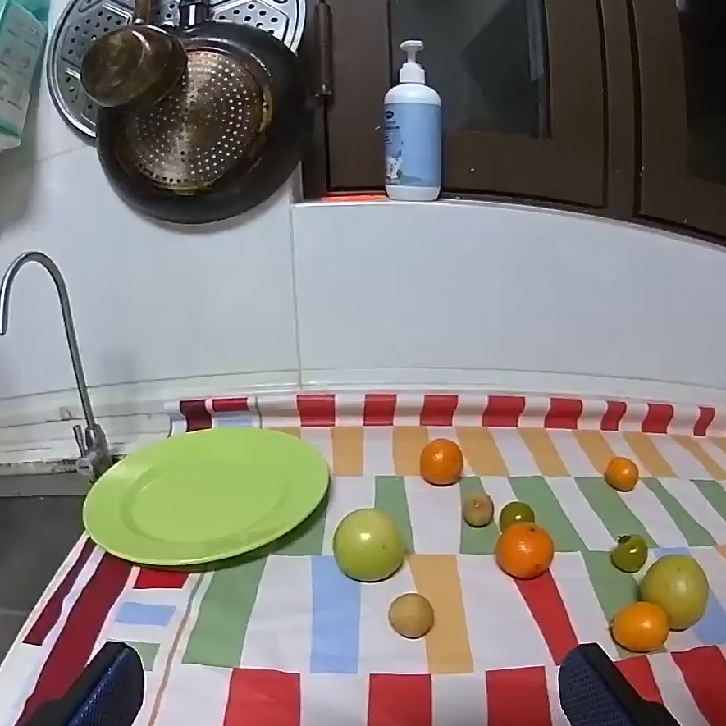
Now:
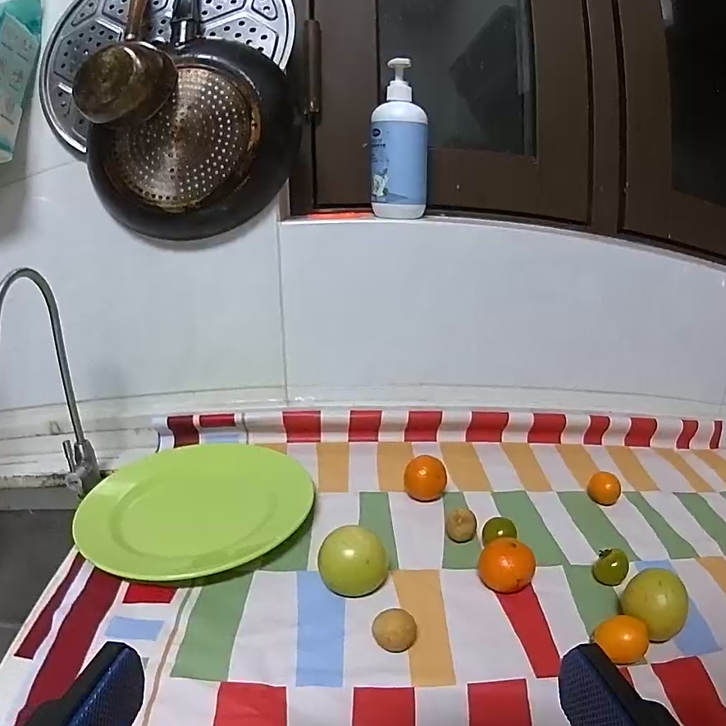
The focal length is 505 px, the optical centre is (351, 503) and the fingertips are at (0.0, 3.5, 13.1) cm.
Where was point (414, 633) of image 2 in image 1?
[430, 619]
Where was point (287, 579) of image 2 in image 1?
[301, 564]
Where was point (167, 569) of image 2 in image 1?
[179, 554]
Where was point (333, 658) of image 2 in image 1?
[348, 644]
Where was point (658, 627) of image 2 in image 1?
[677, 614]
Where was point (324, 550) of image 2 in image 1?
[339, 534]
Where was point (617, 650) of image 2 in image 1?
[636, 638]
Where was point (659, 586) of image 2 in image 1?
[678, 573]
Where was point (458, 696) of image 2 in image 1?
[475, 684]
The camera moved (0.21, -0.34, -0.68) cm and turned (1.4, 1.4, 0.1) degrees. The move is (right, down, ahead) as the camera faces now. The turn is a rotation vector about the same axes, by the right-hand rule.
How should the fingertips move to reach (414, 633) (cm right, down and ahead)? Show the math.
In image 1: (430, 619)
Lens distortion: small
Without the rotation = (430, 619) rotated by (-1.4, -1.4, -0.1) degrees = (418, 632)
Parallax in x = 418 - 414 = 4 px, too small to triangulate
Depth by eye ≈ 31.3 cm
Right of the camera ≈ 4.0 cm
Down from the camera ≈ 8.3 cm
From the fingertips = (right, down, depth) - fingertips = (4.0, 8.3, 31.3) - (0.0, 3.5, 13.1) = (4.0, 4.8, 18.2) cm
Between the fingers? no
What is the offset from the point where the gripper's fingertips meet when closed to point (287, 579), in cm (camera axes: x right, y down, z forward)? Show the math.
In image 1: (301, 564)
Lens distortion: small
Without the rotation = (301, 564) rotated by (-1.4, -1.4, -0.1) degrees = (288, 577)
Parallax in y = 577 - 579 = -2 px, too small to triangulate
Depth by eye ≈ 37.3 cm
Right of the camera = (x - centre x) × depth / focal length = (287 - 351) × 37.3 / 505 = -4.7 cm
Down from the camera = (y - centre y) × depth / focal length = (579 - 503) × 37.3 / 505 = 5.6 cm
From the fingertips = (right, down, depth) - fingertips = (-4.7, 5.6, 37.3) - (0.0, 3.5, 13.1) = (-4.7, 2.1, 24.2) cm
Between the fingers? no
